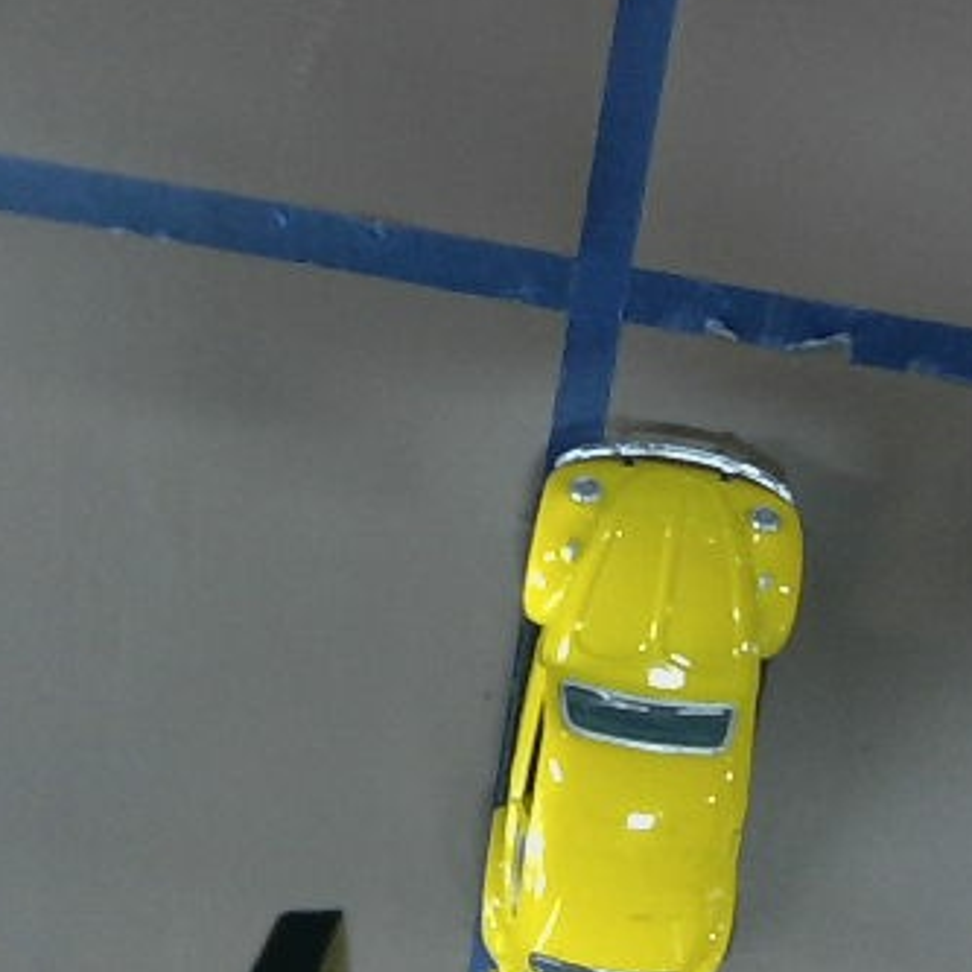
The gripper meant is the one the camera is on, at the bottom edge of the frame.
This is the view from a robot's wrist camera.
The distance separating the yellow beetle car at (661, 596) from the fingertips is 7 cm.
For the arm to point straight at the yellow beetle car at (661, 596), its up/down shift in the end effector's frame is 3 cm up.
